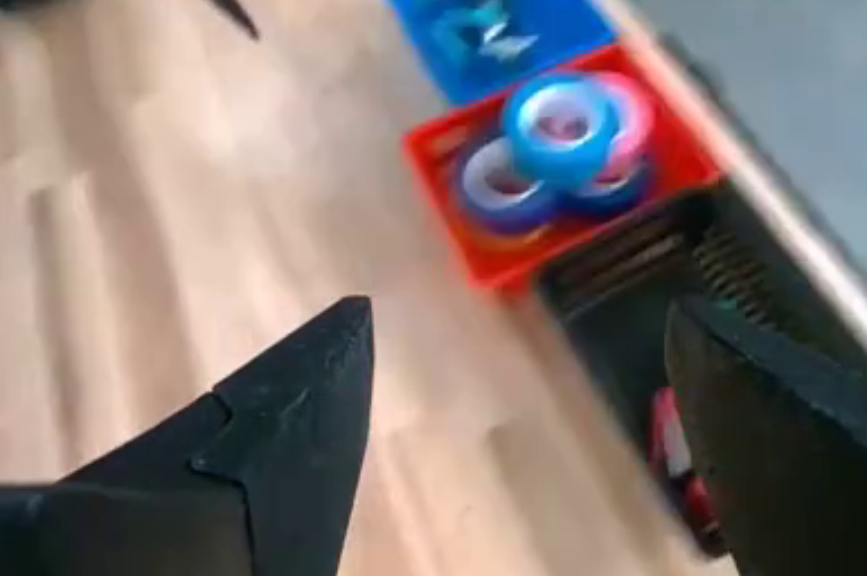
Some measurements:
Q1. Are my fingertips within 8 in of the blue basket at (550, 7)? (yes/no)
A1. No

